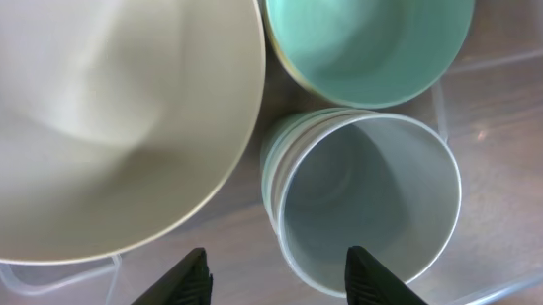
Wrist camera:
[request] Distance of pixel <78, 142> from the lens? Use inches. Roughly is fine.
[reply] Looks like 8 in.
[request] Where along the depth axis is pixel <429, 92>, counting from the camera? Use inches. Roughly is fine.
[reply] 10 in, roughly.
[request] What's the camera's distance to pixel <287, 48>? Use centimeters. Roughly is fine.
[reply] Maybe 21 cm.
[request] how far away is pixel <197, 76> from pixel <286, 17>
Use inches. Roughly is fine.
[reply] They're about 3 in apart.
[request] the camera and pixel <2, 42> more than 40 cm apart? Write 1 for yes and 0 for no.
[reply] 0
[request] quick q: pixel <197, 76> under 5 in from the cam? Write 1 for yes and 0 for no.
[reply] 0
